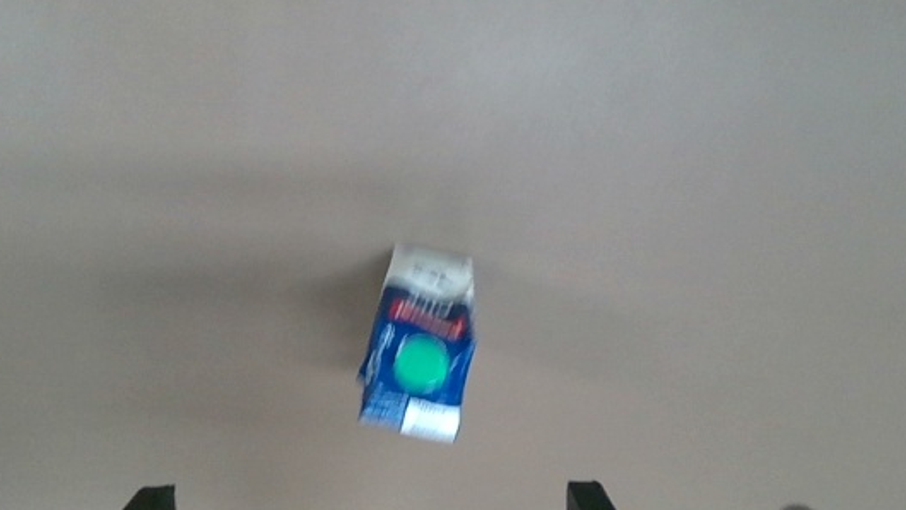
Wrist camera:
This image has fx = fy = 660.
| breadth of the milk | 7.2 cm |
